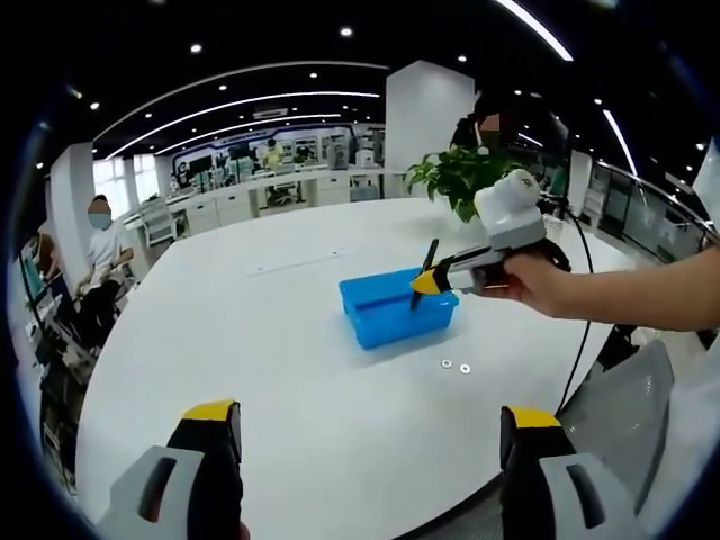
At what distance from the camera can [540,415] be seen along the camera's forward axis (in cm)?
7.5

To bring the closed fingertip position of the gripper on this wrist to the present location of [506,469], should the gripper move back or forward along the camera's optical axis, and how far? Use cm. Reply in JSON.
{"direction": "back", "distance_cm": 5.7}

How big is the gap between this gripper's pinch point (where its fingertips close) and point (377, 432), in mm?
158

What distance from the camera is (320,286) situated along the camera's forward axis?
48.8cm

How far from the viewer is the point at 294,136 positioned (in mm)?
4105

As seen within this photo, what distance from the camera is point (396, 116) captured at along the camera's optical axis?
8.829ft

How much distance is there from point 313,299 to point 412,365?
9.05 inches

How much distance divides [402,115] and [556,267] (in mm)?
3392

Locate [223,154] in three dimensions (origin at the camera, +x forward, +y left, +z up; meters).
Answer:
(3.768, 3.264, 2.947)

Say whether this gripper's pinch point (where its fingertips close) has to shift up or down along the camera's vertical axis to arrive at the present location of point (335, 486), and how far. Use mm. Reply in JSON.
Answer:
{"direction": "down", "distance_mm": 140}

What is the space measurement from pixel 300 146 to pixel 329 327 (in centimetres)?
517.6

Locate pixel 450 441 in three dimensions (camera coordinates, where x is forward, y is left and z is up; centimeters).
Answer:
(22.0, -8.7, -17.1)

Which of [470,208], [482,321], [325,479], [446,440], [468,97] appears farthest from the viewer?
[468,97]

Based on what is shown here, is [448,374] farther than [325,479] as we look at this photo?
Yes

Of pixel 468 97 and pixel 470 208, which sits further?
pixel 468 97

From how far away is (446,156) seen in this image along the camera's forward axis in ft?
2.132

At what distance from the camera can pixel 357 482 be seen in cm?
18.4

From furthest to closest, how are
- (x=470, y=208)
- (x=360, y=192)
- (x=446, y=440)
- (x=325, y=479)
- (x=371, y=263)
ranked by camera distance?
(x=360, y=192) → (x=470, y=208) → (x=371, y=263) → (x=446, y=440) → (x=325, y=479)

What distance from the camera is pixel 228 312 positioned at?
0.409 meters

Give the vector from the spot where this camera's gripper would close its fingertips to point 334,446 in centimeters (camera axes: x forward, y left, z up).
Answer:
(10.4, 4.6, -11.3)

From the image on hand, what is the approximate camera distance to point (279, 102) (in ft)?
11.391

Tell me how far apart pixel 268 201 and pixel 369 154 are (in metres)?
2.174

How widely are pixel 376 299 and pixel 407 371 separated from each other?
0.157 meters

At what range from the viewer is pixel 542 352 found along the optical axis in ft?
1.052

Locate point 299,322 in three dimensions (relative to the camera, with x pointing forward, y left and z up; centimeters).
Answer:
(39.3, 12.7, -5.5)

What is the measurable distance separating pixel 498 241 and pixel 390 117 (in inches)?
140.44

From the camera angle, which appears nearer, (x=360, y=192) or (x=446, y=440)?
(x=446, y=440)
